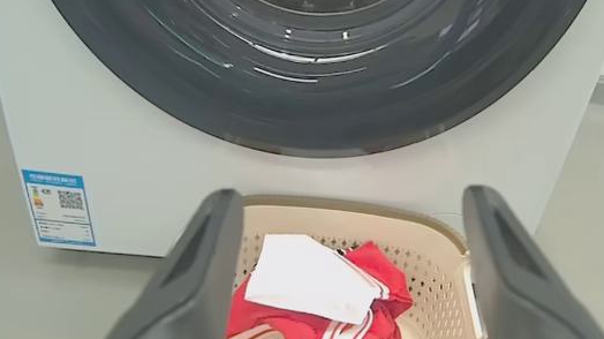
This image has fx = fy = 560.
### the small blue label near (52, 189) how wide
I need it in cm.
6.6 cm

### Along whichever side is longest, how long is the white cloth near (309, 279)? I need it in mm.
126 mm

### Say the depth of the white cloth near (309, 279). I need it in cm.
53.5 cm

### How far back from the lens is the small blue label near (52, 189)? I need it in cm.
60.9 cm

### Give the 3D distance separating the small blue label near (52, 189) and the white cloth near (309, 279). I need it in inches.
12.0 in

